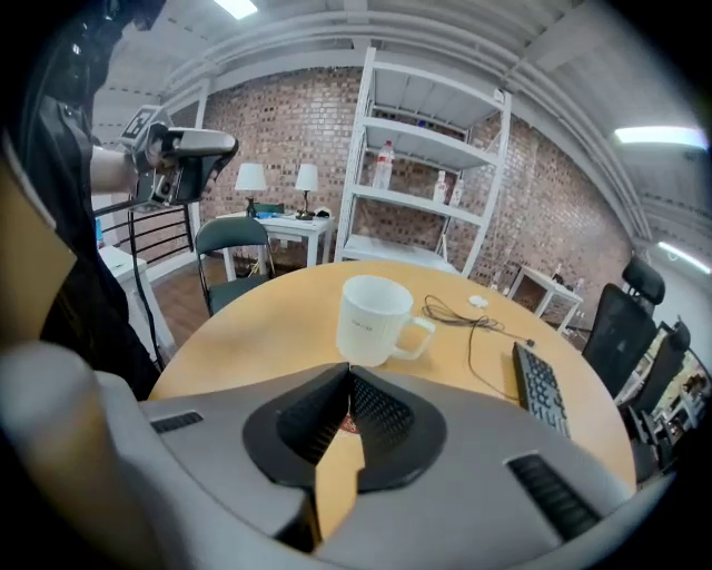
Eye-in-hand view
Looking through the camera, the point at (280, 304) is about 30.2 centimetres away.
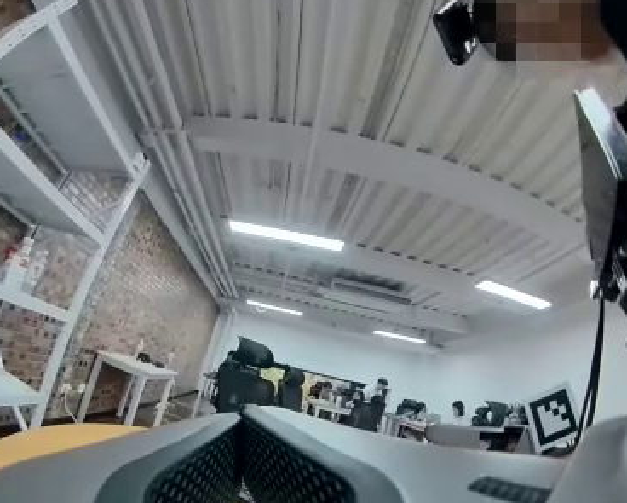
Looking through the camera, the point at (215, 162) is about 244.2 centimetres away.
